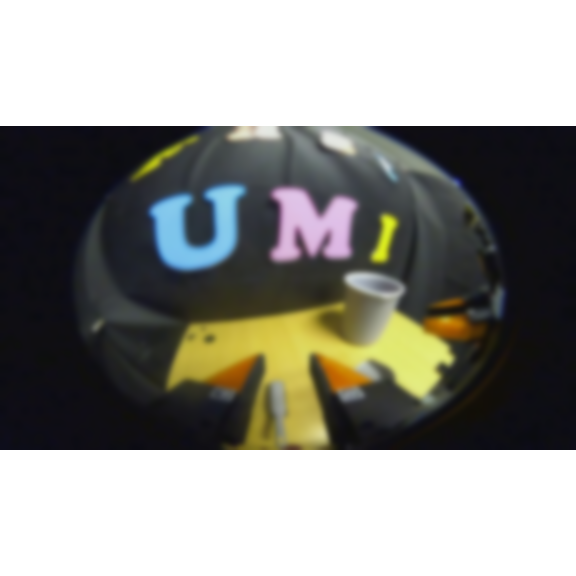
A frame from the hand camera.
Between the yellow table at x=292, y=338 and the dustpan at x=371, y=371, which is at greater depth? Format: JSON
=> {"value": "yellow table"}
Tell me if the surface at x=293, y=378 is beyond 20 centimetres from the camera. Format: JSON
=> {"value": true}
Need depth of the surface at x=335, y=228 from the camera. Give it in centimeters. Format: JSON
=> {"value_cm": 48.9}
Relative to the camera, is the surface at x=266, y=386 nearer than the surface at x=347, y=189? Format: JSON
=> {"value": true}
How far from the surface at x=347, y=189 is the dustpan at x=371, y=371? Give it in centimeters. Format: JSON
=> {"value_cm": 77.5}
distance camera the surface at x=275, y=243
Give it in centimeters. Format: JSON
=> {"value_cm": 46.7}
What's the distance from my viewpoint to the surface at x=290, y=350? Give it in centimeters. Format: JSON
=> {"value_cm": 47.7}
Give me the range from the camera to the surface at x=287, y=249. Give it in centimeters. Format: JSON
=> {"value_cm": 48.8}
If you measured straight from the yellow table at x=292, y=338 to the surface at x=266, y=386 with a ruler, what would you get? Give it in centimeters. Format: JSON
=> {"value_cm": 24.7}
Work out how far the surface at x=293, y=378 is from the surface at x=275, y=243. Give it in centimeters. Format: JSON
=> {"value_cm": 50.1}
